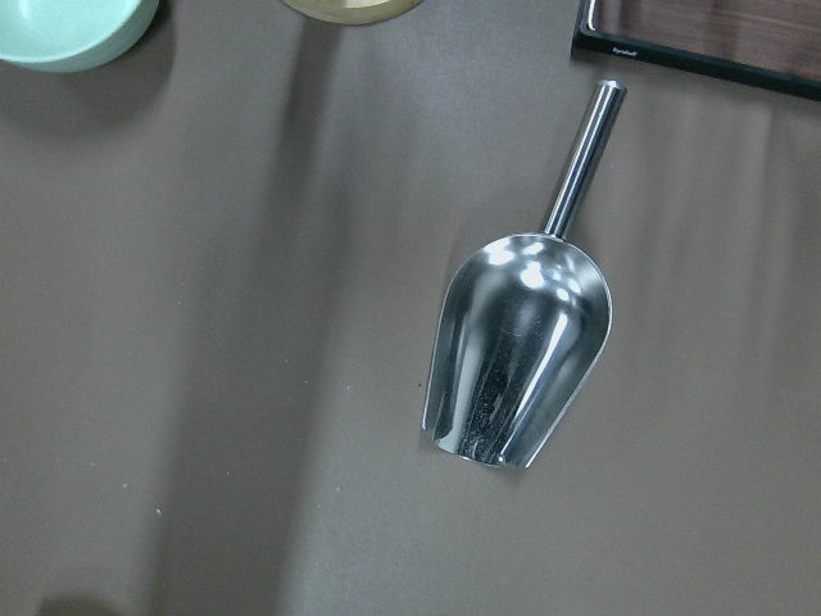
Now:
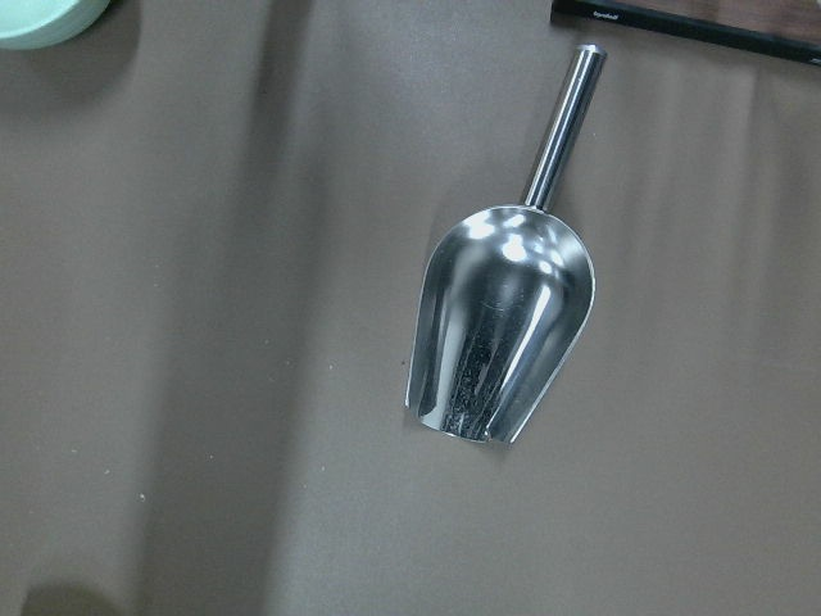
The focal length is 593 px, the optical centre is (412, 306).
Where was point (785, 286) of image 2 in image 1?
[800, 319]
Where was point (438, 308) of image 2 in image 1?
[456, 332]
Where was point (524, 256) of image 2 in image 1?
[542, 283]
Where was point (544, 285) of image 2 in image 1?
[561, 312]
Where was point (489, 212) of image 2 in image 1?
[509, 239]
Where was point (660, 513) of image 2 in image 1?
[673, 544]
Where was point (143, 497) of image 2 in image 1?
[159, 512]
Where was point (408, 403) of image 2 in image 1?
[425, 426]
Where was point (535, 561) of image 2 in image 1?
[547, 588]
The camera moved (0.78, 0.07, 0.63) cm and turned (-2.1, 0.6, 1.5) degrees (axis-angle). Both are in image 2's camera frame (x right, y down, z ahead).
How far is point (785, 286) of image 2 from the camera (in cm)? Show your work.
Same point in image 1: (800, 319)
Lens distortion: small
With the camera's turn undone = (800, 319) rotated by (2.1, -0.6, -1.5) degrees = (791, 287)
Disparity in x = 791 - 785 = 6 px, too small to triangulate
Estimated depth ≈ 38.5 cm
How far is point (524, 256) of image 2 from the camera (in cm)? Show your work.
Same point in image 1: (542, 283)
Lens distortion: small
With the camera's turn undone = (542, 283) rotated by (2.1, -0.6, -1.5) degrees = (535, 258)
Disparity in x = 535 - 524 = 11 px
Pixels from centre = 535 - 412 = 123 px
Depth = (focal length × move right - pixels from centre × move ahead) / disparity = (593 × 0.78 - 123 × 0.63) / 11 = (462.54 - 77.49) / 11 = 385.05 / 11 = 35.0 cm
